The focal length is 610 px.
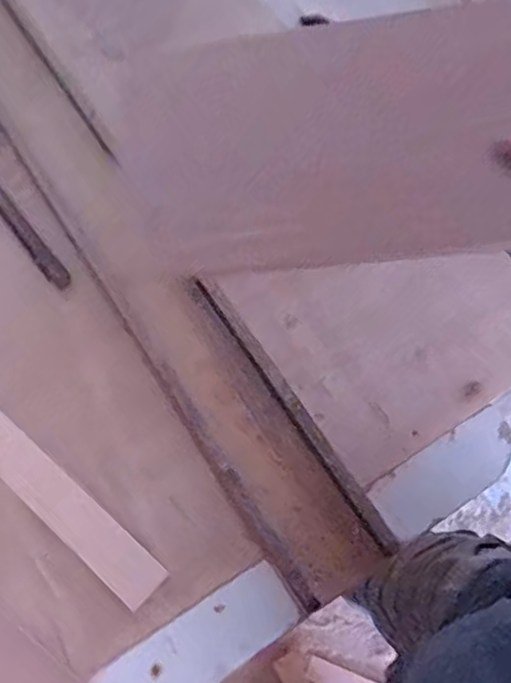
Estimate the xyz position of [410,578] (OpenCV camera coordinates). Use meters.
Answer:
(0.166, 0.254, 0.645)

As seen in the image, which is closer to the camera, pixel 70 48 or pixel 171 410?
pixel 171 410

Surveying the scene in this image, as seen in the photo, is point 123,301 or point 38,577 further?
point 123,301

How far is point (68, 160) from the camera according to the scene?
79.5cm

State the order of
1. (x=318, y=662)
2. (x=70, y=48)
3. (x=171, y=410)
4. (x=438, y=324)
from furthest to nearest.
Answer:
(x=318, y=662) → (x=70, y=48) → (x=438, y=324) → (x=171, y=410)

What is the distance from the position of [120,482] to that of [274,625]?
0.221 metres

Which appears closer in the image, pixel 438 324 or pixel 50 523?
pixel 50 523

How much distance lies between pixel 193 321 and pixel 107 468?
194mm

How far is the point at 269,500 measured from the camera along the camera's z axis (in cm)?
64.6

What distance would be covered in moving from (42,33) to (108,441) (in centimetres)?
64.0

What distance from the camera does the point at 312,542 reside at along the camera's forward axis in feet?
2.059

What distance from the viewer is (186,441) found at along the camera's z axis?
678 mm

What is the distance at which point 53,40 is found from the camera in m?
0.915

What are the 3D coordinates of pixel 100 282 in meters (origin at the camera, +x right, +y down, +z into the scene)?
(-0.189, -0.070, 0.734)

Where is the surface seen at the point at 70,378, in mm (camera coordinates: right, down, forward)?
(-218, 44, 700)

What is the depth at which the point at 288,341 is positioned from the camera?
742 millimetres

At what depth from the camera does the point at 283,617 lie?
1.971 ft

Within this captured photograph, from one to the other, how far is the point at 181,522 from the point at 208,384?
155mm

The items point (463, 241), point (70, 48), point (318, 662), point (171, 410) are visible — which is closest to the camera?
point (463, 241)

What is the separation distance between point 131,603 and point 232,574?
4.22 inches

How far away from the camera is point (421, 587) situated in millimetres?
638

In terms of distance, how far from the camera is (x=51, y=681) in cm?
56.7

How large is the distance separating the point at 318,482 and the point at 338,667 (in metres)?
0.835
